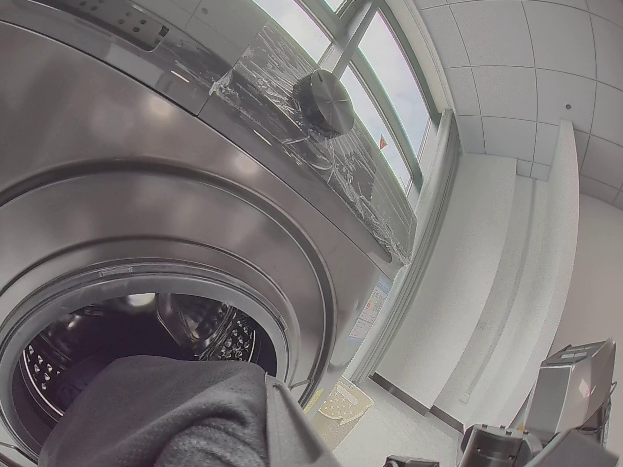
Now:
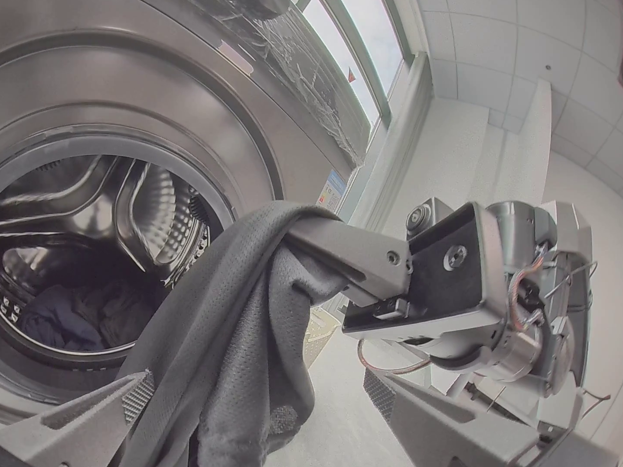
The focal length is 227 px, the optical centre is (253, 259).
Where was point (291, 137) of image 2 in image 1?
[346, 255]
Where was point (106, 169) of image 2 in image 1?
hidden
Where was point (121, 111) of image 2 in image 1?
[181, 246]
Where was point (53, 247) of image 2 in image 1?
[93, 316]
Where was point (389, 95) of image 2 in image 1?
[419, 156]
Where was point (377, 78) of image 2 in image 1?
[406, 139]
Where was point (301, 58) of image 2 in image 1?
[361, 172]
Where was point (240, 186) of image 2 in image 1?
[293, 307]
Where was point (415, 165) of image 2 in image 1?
[448, 226]
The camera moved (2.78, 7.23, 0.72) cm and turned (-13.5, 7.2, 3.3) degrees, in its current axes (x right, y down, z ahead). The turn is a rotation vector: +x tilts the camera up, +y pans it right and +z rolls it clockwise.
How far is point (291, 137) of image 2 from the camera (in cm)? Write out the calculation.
In image 1: (346, 255)
Lens distortion: too large to triangulate
Depth by eye ≈ 24.2 cm
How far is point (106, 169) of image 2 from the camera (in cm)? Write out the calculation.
In image 1: hidden, so can't triangulate
Depth by eye ≈ 36.0 cm
